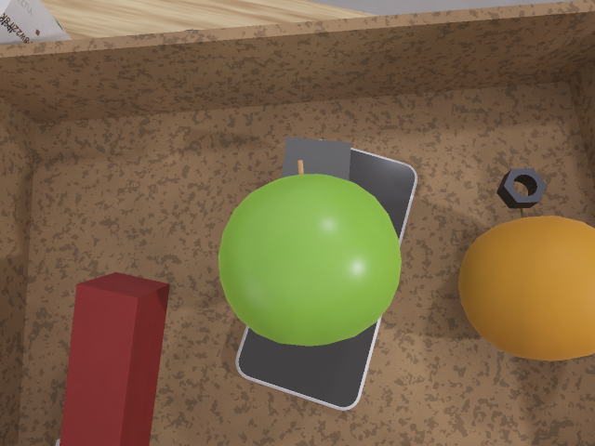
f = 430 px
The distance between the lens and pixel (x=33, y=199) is 11.0 in.
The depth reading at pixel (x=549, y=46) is 10.0 in.
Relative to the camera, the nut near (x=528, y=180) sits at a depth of 9.1 in.
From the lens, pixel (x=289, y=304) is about 6.4 in away.
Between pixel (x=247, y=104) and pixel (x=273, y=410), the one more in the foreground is pixel (x=273, y=410).
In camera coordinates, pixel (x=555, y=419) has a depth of 9.7 in.
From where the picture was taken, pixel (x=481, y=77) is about 11.0 in away.
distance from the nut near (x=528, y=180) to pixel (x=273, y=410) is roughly 7.6 in
